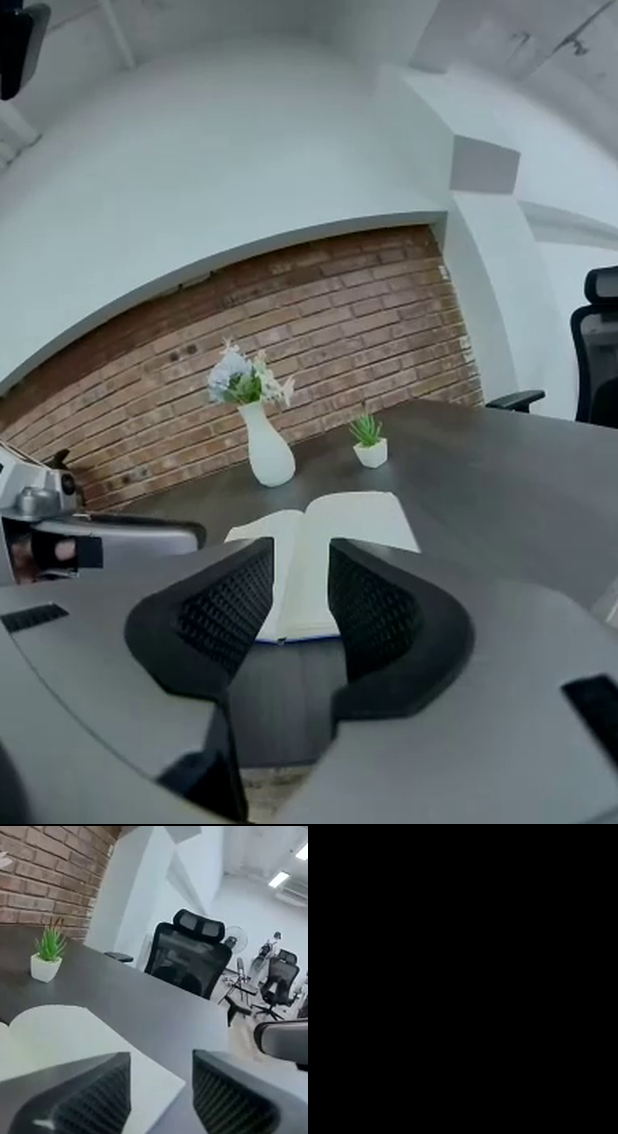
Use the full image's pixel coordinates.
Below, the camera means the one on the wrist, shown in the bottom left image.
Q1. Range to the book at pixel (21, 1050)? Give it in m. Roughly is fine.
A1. About 0.2m.

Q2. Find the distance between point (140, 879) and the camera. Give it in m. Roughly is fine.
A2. About 1.1m.

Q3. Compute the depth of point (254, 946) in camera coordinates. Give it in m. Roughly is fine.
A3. About 4.6m.

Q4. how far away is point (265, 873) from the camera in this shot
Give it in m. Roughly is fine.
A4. About 4.2m.

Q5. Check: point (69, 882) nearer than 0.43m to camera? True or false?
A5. False.

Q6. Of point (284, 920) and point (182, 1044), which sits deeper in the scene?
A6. Point (284, 920).

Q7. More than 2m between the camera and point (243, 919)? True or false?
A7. True.

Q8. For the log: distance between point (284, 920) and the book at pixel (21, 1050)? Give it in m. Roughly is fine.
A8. About 5.4m.

